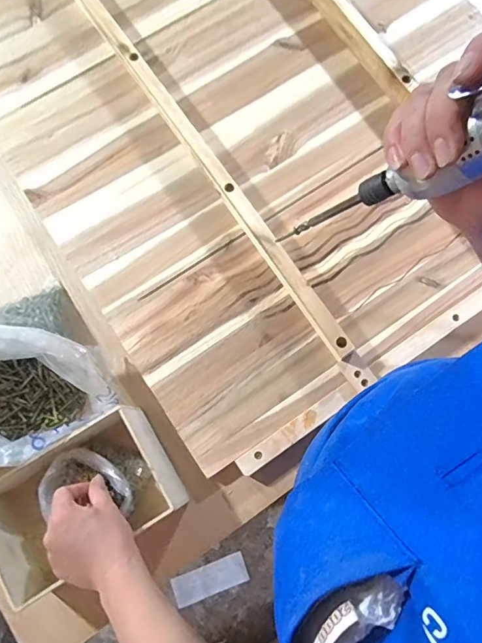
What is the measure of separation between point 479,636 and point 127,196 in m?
0.64

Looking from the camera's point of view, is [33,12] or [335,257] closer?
[335,257]

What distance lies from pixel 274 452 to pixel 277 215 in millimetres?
311

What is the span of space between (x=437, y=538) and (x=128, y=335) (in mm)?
477

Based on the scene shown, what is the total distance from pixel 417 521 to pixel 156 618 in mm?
305

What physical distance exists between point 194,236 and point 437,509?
0.49 m

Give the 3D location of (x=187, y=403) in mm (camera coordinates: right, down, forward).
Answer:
(-61, 105, 564)

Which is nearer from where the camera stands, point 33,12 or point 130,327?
point 130,327

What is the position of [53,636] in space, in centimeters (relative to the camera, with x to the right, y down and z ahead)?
(-21.3, 36.9, 53.1)

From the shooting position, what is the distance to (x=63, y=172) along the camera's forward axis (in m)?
0.67

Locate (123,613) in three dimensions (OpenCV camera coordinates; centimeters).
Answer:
(-10.2, 26.4, 40.3)

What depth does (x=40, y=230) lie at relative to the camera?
65.8cm

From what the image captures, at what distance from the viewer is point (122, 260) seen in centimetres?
62.4

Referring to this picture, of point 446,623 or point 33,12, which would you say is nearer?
point 446,623

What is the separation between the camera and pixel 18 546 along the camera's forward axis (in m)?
0.54

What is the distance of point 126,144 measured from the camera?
66.6cm

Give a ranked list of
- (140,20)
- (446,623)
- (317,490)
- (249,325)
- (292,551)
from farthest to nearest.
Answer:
(140,20) → (249,325) → (317,490) → (292,551) → (446,623)

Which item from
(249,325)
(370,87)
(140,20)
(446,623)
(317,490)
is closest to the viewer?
(446,623)

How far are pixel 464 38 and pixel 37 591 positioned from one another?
36.70 inches

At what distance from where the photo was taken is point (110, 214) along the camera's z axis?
2.156 feet

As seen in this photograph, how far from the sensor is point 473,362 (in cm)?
27.0

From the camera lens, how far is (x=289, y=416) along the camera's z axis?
0.54 metres

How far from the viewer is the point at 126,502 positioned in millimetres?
528
